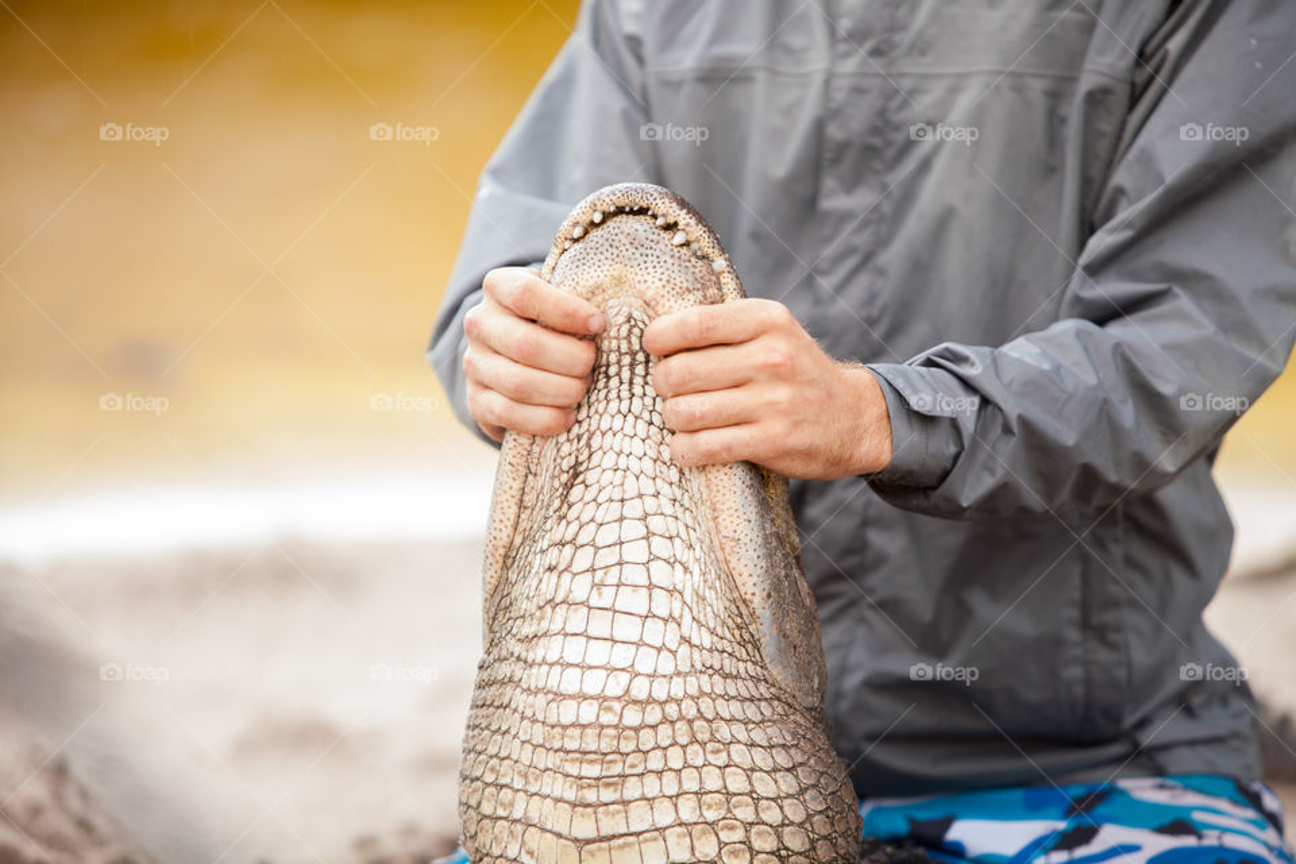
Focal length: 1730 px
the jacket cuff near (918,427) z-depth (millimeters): 1057
